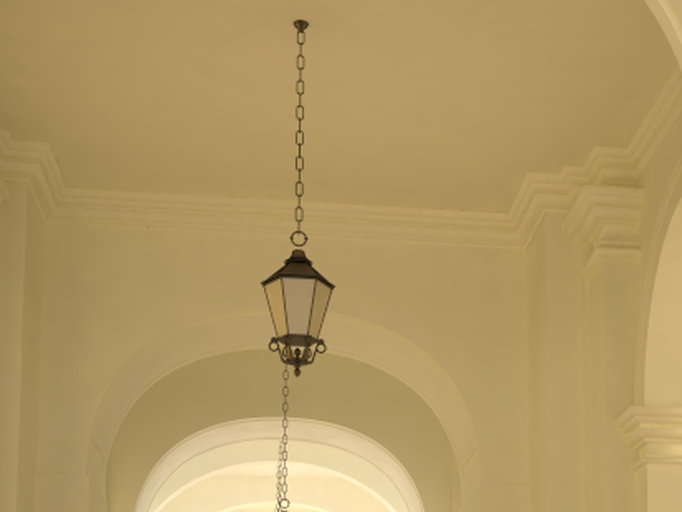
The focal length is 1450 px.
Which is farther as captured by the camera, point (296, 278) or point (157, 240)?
point (157, 240)

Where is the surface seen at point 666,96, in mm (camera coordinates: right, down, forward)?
(2526, -1235, 11529)

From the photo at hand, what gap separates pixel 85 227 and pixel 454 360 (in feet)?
11.8

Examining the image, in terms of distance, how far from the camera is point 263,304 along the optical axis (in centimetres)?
1392

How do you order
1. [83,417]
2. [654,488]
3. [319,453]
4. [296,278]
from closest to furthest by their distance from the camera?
[296,278]
[654,488]
[83,417]
[319,453]

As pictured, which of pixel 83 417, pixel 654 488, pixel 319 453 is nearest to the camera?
pixel 654 488

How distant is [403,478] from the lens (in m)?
18.4

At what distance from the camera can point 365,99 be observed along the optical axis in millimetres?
11986

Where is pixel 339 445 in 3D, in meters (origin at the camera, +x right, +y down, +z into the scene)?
(-0.05, 2.46, 19.22)

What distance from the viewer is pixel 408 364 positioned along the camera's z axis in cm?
1455

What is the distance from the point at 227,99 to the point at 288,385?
6804 mm

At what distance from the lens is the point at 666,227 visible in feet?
36.8

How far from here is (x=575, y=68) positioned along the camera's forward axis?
446 inches

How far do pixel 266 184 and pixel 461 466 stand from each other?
344cm

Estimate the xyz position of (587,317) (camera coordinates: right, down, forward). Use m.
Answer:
(2.15, 0.51, 12.79)

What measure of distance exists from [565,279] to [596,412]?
4.57 feet

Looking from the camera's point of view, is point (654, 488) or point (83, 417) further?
point (83, 417)

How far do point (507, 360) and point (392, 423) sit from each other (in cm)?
457

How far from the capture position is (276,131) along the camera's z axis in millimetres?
12615

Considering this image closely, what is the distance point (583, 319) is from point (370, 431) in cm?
583

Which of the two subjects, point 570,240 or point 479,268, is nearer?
point 570,240

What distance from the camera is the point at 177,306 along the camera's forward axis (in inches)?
546

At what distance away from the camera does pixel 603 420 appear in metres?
12.0
